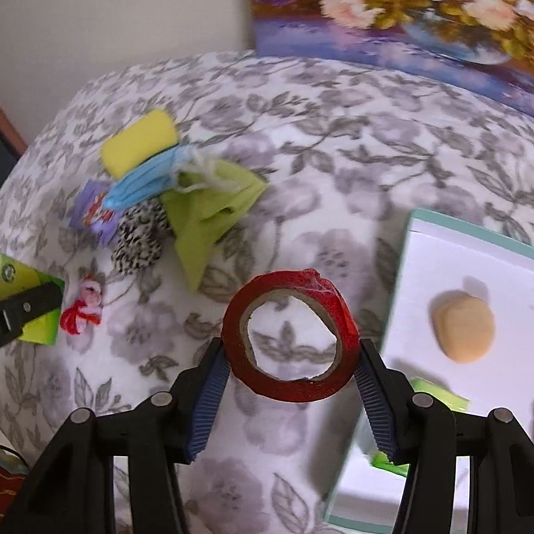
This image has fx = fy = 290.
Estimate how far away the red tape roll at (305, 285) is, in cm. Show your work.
Physical size ≈ 5.3 cm
Edges: (274, 271), (306, 401)
Size in pixels = √((306 - 274)² + (401 - 271)²) = 134 px
Depth = focal length × physical size / size in pixels = 290 × 5.3 / 134 = 11.5 cm
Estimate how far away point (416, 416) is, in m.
0.068
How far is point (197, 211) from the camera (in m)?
0.214
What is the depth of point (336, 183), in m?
0.255
